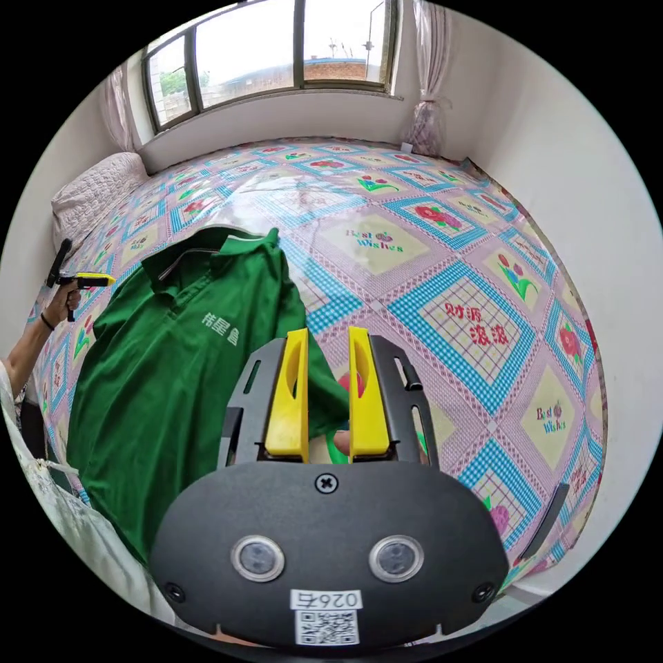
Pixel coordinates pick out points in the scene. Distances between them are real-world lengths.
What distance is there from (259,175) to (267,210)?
357 millimetres

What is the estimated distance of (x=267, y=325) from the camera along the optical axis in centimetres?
28.6

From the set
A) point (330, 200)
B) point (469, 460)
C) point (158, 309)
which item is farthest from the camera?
point (330, 200)

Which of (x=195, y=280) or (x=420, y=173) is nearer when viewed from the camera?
(x=195, y=280)

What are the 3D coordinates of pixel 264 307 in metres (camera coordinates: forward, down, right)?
(0.299, -0.043, -0.110)

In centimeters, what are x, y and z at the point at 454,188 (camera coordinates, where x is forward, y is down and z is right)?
(62.5, -65.4, 54.4)

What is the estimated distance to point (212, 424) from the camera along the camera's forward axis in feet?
0.76

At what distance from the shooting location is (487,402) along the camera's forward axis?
0.24 metres

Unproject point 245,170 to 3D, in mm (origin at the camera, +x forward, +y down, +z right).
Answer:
(667, -775, -416)

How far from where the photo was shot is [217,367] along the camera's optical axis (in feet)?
0.88

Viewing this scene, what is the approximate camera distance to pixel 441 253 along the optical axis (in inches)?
15.47

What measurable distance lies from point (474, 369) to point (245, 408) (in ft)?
1.09

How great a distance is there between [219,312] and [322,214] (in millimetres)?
353

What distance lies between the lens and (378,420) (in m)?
0.07

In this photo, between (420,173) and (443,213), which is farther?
(420,173)

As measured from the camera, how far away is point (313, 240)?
0.40m

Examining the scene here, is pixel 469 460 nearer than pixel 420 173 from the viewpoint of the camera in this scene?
Yes

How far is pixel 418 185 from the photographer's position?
58.9 centimetres

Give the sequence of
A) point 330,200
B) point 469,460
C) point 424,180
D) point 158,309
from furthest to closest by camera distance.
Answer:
point 424,180 → point 330,200 → point 158,309 → point 469,460

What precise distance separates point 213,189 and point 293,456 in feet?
3.12

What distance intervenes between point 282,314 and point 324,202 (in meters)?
0.39

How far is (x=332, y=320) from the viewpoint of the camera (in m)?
0.31

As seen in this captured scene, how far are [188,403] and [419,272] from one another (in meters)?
0.47
